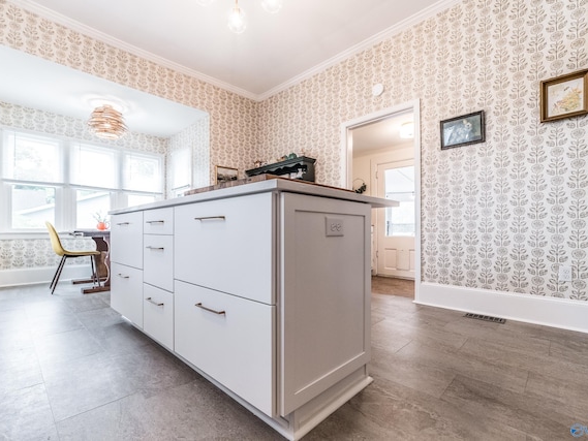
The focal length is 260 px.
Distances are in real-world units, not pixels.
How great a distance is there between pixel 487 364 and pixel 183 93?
418 centimetres

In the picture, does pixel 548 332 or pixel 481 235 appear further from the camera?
pixel 481 235

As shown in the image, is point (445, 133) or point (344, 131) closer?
point (445, 133)

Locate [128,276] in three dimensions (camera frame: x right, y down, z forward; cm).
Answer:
(-111, 37, 174)

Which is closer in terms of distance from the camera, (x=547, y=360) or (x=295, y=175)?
(x=547, y=360)

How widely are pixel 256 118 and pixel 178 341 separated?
3.96 metres

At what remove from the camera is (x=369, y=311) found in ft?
4.01

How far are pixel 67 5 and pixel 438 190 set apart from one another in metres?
4.01

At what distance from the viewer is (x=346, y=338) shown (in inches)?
42.3

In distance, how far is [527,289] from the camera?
2.11m

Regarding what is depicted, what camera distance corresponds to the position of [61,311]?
2.25 m

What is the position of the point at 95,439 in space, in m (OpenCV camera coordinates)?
(-0.65, 0.71, 0.84)

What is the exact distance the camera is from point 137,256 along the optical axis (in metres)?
1.64

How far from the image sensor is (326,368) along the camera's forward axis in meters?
0.97

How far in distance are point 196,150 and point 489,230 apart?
3.95m

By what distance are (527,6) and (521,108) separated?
806 millimetres

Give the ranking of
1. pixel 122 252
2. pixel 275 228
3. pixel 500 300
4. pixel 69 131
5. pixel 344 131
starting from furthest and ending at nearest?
pixel 69 131, pixel 344 131, pixel 500 300, pixel 122 252, pixel 275 228

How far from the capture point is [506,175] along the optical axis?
2226 millimetres

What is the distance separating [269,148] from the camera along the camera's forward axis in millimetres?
4280

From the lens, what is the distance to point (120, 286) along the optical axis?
1862 mm

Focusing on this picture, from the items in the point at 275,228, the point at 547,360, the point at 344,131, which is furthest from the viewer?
the point at 344,131

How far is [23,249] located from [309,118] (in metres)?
4.40

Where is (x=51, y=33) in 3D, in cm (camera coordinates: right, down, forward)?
(-250, -192, 265)
